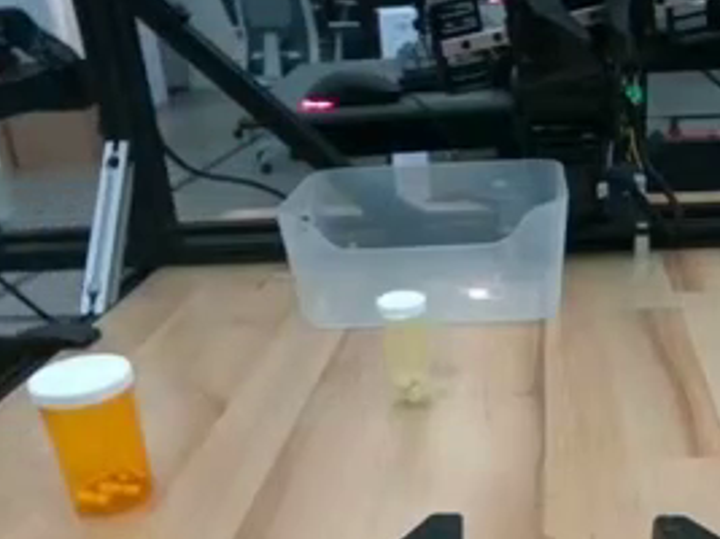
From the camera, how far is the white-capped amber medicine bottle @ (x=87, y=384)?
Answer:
39.1 cm
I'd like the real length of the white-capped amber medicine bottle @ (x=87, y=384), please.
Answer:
7.4 cm
